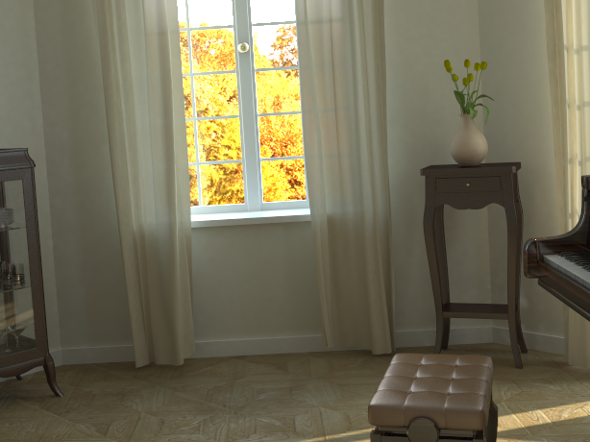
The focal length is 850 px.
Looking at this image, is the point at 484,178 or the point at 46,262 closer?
the point at 484,178

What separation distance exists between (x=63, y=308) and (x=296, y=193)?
1.64m

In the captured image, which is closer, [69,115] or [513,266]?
[513,266]

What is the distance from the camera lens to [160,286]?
201 inches

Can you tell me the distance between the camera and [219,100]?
547 centimetres

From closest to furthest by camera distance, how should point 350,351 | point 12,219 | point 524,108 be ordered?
point 12,219 < point 524,108 < point 350,351

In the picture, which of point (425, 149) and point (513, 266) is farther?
point (425, 149)

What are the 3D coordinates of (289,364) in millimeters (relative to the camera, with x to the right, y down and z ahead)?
(-33, 847, 5102)

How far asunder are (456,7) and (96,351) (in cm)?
306

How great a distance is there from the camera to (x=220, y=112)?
548 cm

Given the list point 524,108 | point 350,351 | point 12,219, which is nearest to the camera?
point 12,219

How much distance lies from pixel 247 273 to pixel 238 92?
1162 millimetres

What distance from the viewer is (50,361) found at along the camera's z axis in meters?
4.70

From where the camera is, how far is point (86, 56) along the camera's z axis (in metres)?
5.12

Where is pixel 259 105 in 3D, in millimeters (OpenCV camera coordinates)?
(-227, -749, 5475)

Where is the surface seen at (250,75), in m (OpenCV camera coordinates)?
(-0.29, -0.93, 5.42)

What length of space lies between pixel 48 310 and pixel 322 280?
5.62 feet

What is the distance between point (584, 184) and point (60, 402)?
116 inches

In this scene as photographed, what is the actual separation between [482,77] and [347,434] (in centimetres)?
235

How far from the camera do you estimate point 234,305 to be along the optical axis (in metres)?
5.32

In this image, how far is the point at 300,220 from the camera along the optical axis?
520cm

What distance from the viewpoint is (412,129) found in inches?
204

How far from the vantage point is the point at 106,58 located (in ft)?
16.1
